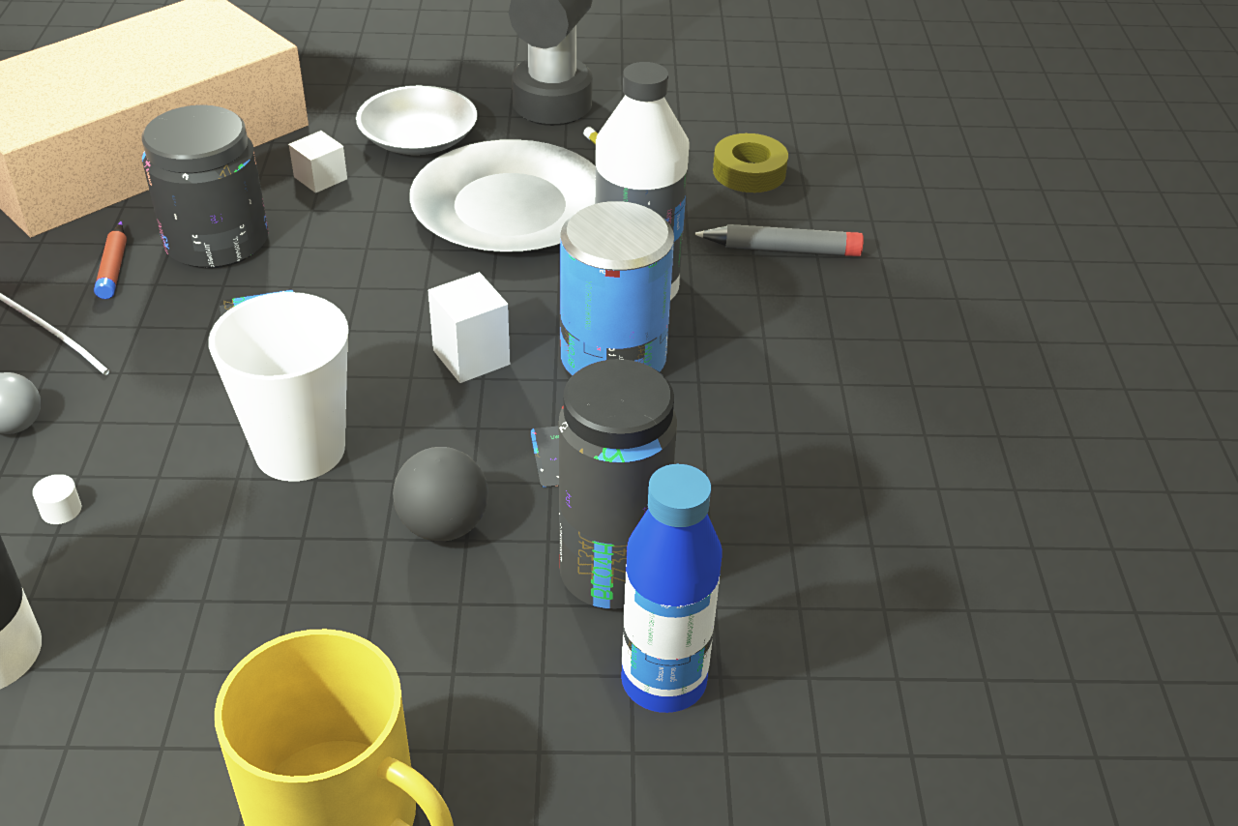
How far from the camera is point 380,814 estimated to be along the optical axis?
0.643 m

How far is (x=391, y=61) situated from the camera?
4.131 ft

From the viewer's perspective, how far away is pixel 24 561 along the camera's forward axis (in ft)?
2.649

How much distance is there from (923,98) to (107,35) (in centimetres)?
70.9

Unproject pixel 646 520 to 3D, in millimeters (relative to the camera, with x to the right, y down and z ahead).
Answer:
(14, 53, 669)

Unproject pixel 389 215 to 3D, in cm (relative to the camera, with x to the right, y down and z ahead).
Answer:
(-18.2, -15.7, 107.8)

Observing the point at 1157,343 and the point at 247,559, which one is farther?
the point at 1157,343

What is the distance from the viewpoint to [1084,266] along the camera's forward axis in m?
1.053

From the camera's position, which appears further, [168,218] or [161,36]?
[161,36]

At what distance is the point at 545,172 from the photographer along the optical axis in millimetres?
1117

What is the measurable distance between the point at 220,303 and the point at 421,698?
0.387 m

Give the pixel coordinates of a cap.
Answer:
(57, 499)

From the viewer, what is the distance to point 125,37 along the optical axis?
1125 mm

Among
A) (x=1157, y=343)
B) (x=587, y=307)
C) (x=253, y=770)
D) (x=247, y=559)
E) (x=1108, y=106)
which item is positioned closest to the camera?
(x=253, y=770)

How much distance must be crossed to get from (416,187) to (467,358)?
0.222 meters

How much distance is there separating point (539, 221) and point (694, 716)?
0.468 meters

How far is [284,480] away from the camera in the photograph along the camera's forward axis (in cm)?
86.1

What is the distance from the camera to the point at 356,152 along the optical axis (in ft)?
3.754
